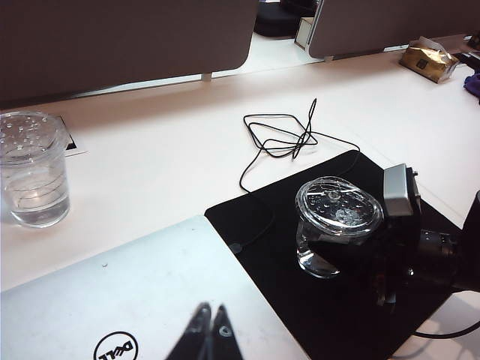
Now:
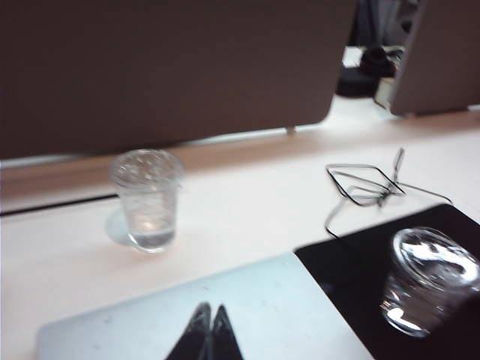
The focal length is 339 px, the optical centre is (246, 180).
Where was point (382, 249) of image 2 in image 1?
[291, 201]
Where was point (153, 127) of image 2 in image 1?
[36, 77]
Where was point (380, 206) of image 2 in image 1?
[294, 157]
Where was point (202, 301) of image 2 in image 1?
[100, 280]
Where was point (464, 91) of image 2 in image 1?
[380, 31]
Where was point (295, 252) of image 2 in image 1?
[205, 214]
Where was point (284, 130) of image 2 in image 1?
[199, 77]
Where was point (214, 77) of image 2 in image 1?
[105, 14]
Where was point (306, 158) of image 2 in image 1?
[222, 108]
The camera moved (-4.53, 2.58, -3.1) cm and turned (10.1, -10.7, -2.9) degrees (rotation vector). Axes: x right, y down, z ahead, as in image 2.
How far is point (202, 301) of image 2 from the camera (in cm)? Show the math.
In image 1: (100, 280)
Lens distortion: small
With the camera's turn undone = (100, 280) rotated by (-10.1, 10.7, 2.9) degrees = (157, 334)
Parallax in x = 157 - 202 = -45 px
Pixels from centre = 157 - 246 = -89 px
Depth = (focal length * move right - pixels from centre * move ahead) / parallax = (339 * (-4.53) - (-89) * (-3.1)) / (-45) = (-1535.67 - 275.9) / (-45) = -1811.57 / (-45) = 40.3 cm
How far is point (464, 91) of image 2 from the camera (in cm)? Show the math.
In image 1: (380, 31)
Lens distortion: small
With the camera's turn undone = (380, 31) rotated by (-10.1, 10.7, 2.9) degrees = (455, 96)
Parallax in x = 455 - 464 = -9 px, too small to triangulate
Depth ≈ 101.7 cm
